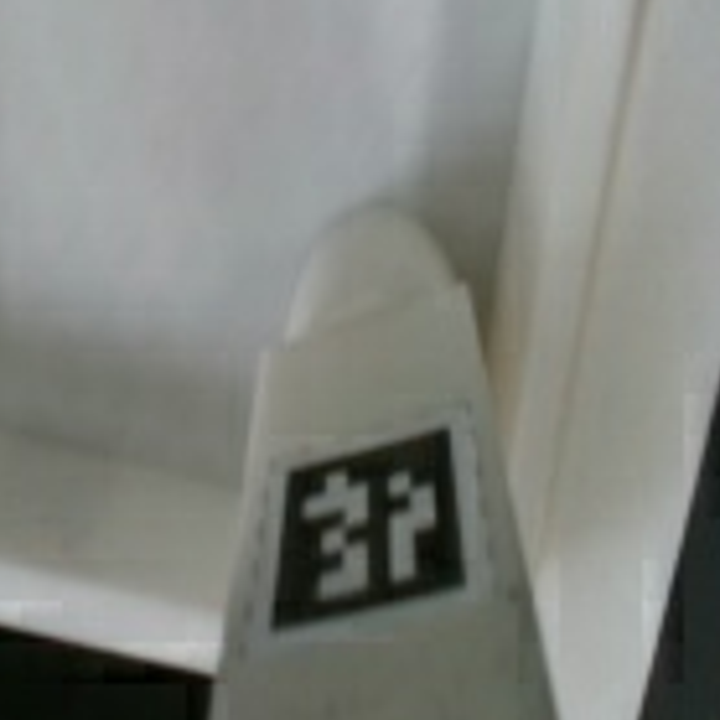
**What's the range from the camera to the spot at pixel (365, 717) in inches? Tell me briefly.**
3.0 in.

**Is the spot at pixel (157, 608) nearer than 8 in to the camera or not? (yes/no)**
yes

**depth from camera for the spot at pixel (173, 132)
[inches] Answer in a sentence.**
Its depth is about 5.8 in.

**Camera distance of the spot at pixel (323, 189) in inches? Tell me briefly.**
Estimated at 5.9 in.

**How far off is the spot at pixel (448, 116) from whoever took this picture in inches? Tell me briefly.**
5.8 in from the camera.

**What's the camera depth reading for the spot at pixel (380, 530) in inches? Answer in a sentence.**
The spot at pixel (380, 530) sits about 3.6 in away.

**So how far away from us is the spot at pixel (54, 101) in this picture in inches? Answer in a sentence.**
It's 5.7 in away.

